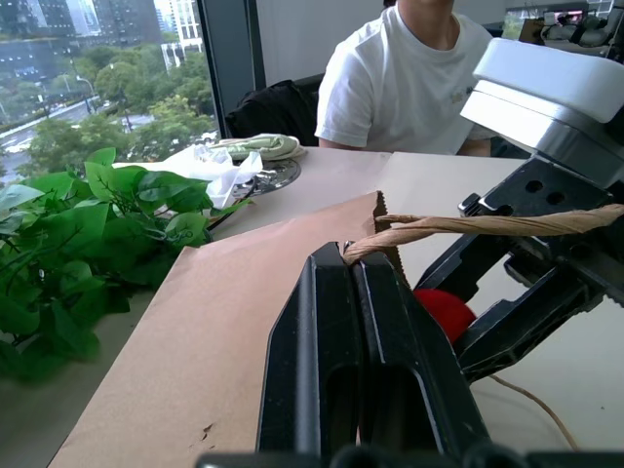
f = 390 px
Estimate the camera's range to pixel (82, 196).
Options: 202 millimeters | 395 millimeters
395 millimeters
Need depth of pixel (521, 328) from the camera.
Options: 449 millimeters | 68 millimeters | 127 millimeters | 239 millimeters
127 millimeters
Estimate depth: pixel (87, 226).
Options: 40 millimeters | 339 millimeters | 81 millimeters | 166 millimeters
339 millimeters
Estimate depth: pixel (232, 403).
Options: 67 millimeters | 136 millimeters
136 millimeters
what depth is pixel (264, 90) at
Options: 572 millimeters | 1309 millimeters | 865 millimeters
865 millimeters
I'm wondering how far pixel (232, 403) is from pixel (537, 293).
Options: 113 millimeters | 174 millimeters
113 millimeters
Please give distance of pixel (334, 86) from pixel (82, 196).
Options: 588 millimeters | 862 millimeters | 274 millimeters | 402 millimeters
588 millimeters
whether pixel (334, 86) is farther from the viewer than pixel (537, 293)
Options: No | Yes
Yes
